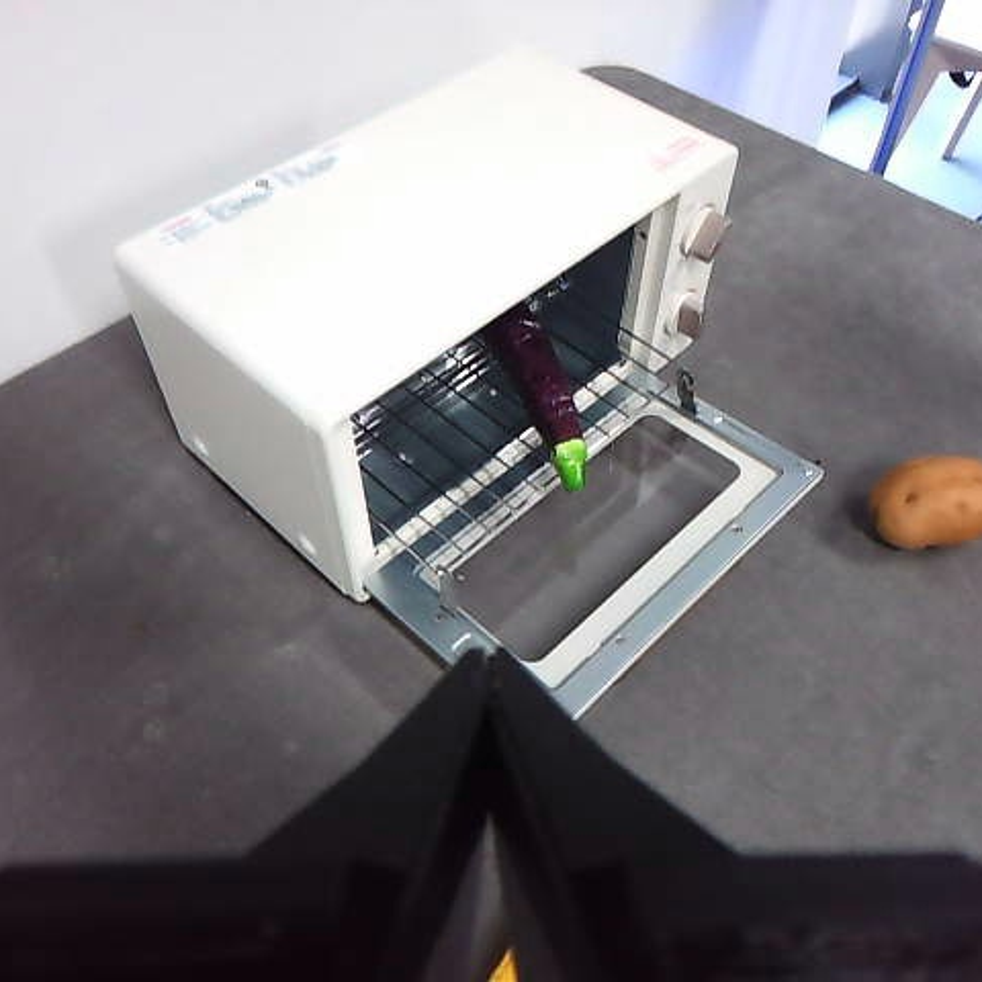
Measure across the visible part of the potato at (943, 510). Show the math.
True size ≈ 6.1 cm
Edge pixels: (937, 457), (947, 545)
Apparent size = sqrt((947 - 937)^2 + (545 - 457)^2) = 89 px
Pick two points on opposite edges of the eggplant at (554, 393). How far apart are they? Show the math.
True size ≈ 3.4 cm
Edge pixels: (526, 408), (572, 384)
Apparent size = sqrt((572 - 526)^2 + (408 - 384)^2) = 52 px
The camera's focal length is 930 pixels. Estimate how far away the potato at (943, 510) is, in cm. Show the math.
Distance = focal length * true size / apparent size = 930 * 6.1 / 89 = 63.7 cm
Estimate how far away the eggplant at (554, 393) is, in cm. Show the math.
Distance = focal length * true size / apparent size = 930 * 3.4 / 52 = 60.8 cm
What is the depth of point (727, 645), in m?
0.620
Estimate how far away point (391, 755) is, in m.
0.097
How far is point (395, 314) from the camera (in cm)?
52.0
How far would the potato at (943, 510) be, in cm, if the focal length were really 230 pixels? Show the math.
Distance = focal length * true size / apparent size = 230 * 6.1 / 89 = 15.8 cm
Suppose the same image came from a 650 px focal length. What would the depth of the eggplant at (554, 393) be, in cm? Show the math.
Distance = focal length * true size / apparent size = 650 * 3.4 / 52 = 42.5 cm
